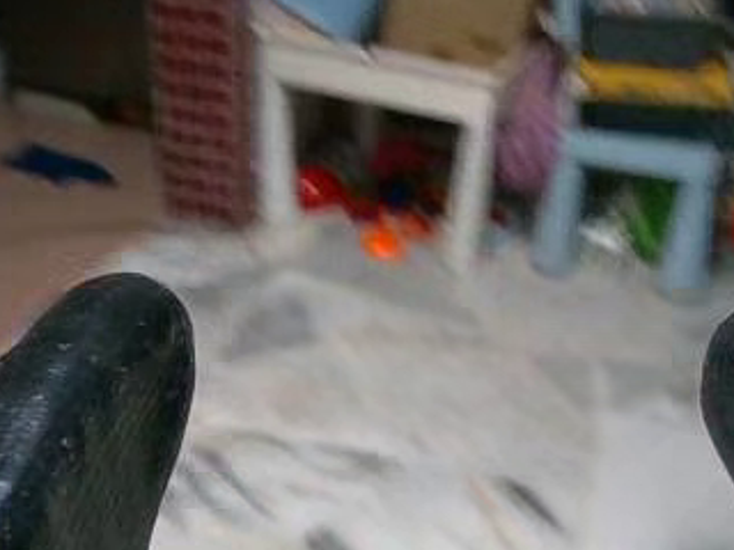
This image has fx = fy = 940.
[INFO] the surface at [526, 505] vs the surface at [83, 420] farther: The surface at [526, 505]
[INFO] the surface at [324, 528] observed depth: 1.22 meters
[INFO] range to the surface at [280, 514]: 1.23 meters
